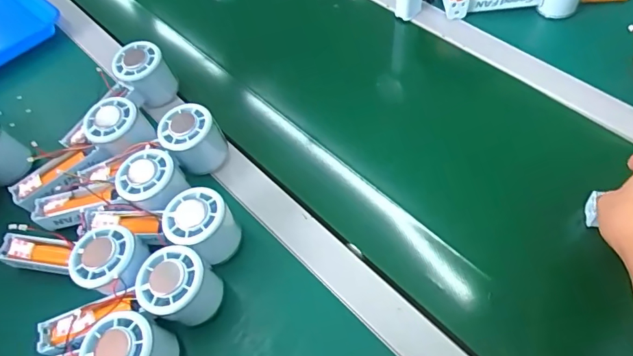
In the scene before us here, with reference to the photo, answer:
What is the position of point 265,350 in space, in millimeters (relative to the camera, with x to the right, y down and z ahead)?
(-45, 151, 396)

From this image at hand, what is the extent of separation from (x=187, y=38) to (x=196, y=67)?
0.10m

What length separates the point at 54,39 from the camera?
25.38 inches

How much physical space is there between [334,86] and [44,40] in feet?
3.02

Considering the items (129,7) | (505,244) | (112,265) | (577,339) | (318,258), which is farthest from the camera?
(129,7)

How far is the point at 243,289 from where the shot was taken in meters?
0.43

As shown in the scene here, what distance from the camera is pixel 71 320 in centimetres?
39.4

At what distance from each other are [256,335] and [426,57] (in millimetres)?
474

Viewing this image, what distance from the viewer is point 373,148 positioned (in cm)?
150.5

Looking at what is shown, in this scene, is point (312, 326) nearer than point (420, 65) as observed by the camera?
Yes

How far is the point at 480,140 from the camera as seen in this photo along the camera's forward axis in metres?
0.85

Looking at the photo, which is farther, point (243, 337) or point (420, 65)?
point (420, 65)

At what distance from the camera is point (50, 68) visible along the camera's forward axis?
0.61 metres

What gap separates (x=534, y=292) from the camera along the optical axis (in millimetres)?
758

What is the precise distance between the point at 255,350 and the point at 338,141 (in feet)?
3.82

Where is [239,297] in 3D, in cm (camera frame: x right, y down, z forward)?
(-7.3, 11.3, 42.6)

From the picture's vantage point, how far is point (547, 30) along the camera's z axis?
620mm

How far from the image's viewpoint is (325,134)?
5.076ft

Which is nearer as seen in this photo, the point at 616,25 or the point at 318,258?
the point at 318,258

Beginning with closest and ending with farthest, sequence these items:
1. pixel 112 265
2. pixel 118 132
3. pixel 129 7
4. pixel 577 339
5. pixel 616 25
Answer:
pixel 112 265
pixel 118 132
pixel 616 25
pixel 577 339
pixel 129 7

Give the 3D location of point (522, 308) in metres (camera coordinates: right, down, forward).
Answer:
(0.368, 0.233, 0.785)

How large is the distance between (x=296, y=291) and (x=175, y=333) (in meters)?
0.11

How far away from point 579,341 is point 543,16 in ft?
1.56
